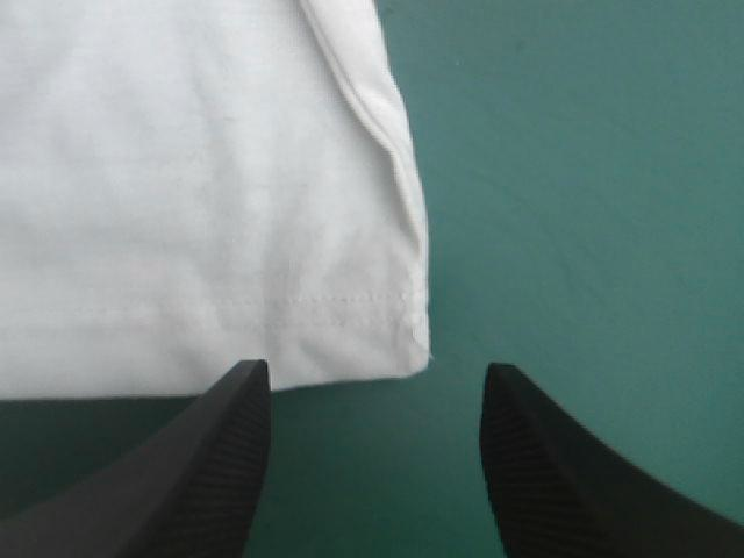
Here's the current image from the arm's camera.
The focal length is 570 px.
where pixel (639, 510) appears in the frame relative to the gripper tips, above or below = below
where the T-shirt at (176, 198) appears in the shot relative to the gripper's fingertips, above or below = above
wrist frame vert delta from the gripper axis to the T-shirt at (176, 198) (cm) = up by 3.7
